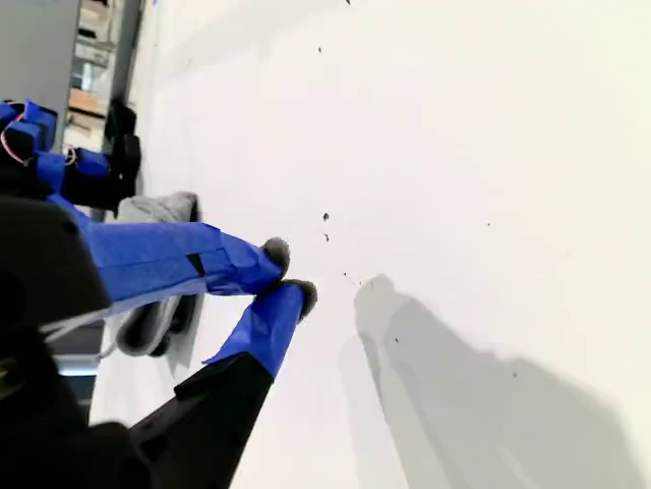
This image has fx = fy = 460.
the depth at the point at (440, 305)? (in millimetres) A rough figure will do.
125
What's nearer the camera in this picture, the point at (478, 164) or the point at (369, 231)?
point at (478, 164)
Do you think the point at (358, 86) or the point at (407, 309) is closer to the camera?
point at (407, 309)
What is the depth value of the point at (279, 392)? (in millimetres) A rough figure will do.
191
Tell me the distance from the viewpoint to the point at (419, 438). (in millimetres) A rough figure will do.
125
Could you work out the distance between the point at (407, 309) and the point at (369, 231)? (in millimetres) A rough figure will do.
32
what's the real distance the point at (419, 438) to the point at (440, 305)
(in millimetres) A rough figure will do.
36
